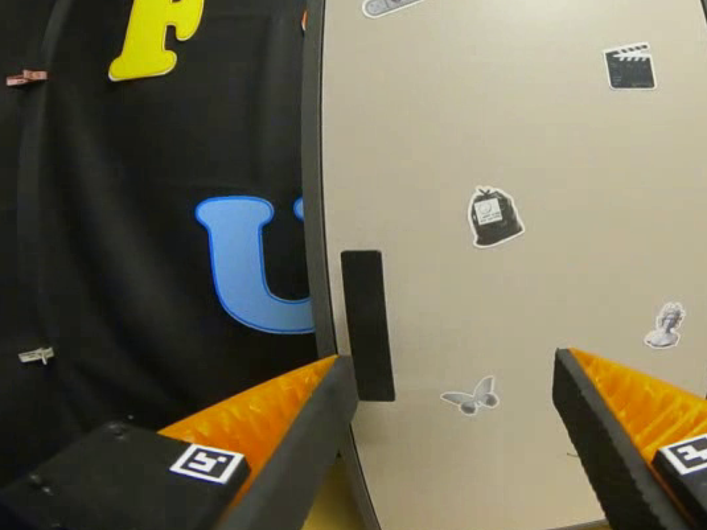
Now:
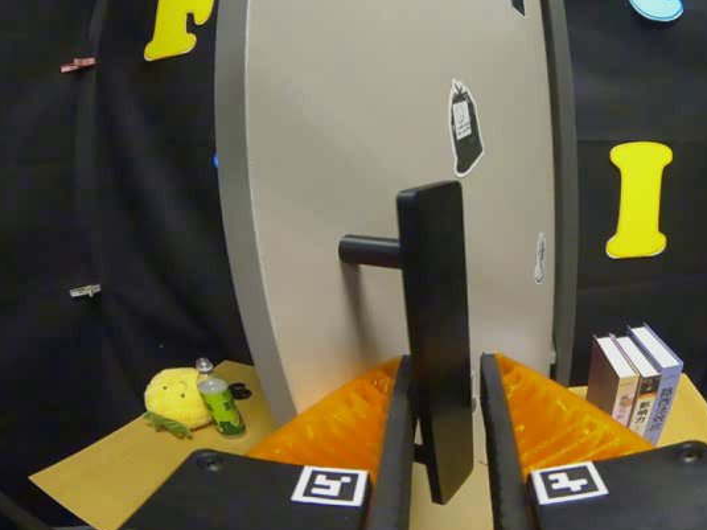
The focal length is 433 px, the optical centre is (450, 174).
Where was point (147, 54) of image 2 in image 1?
[113, 73]
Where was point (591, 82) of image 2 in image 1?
hidden
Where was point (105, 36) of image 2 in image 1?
[62, 46]
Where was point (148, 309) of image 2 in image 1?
[113, 377]
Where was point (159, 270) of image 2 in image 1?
[128, 334]
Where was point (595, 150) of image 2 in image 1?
hidden
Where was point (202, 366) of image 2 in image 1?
hidden
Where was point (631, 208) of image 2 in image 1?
hidden
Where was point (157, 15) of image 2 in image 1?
[130, 24]
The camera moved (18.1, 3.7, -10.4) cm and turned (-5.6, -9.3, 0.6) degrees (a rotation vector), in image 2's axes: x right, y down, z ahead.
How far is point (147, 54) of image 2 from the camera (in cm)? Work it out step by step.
Same point in image 1: (113, 73)
Lens distortion: too large to triangulate
Depth ≈ 85.8 cm
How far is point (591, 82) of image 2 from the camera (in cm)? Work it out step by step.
Same point in image 1: hidden, so can't triangulate
Depth ≈ 91.7 cm
